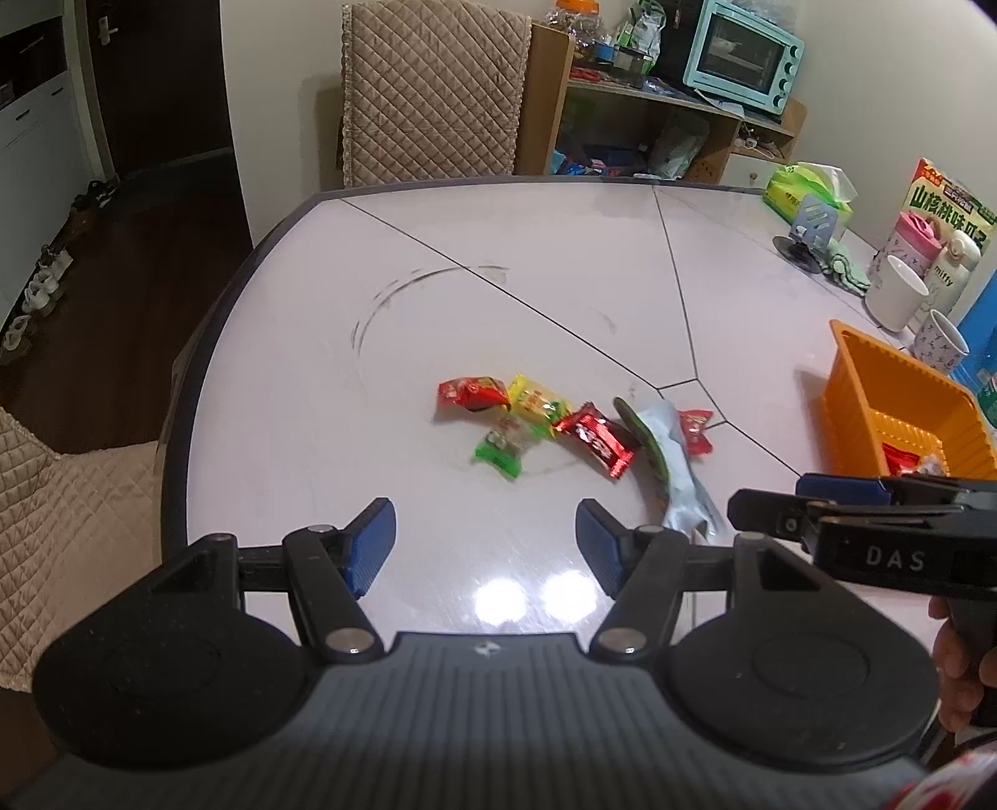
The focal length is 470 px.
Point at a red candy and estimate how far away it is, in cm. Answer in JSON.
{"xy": [468, 392], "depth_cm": 29.9}
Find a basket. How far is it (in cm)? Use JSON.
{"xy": [880, 395], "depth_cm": 35.7}
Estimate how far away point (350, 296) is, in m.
0.378
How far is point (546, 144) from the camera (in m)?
0.969
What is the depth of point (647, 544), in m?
0.097
